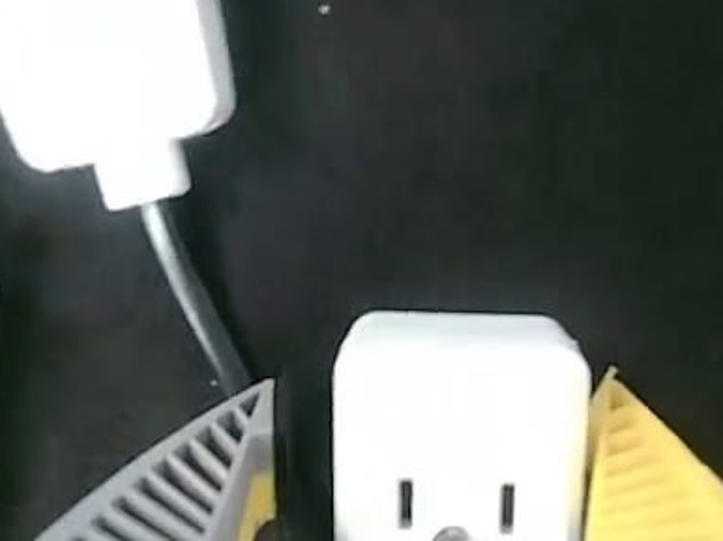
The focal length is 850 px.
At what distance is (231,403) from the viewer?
0.12 metres

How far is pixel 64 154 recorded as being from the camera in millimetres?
108

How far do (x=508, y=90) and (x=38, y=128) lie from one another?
0.06 m

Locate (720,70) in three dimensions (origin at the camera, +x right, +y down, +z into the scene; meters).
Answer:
(0.047, -0.026, 0.114)

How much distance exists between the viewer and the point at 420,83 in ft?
0.38

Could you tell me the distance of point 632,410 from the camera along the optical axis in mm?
114

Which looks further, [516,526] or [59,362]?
[59,362]

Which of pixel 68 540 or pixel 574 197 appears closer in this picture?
pixel 68 540

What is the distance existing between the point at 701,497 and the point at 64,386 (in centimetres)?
8.4

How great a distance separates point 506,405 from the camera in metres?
0.09

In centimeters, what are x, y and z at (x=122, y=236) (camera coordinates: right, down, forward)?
(-3.4, -0.5, 11.9)

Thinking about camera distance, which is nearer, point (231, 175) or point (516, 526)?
point (516, 526)

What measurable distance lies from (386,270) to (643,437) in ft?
0.13

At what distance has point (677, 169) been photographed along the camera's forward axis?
0.375 feet

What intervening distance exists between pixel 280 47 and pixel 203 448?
0.06 metres

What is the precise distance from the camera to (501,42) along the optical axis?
115mm

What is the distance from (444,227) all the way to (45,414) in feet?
0.21

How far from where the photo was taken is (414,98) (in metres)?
0.12

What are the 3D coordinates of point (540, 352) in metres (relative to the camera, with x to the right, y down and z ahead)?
(0.018, 0.008, 0.088)

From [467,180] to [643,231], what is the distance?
0.02 metres

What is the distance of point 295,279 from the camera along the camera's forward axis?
0.12 meters
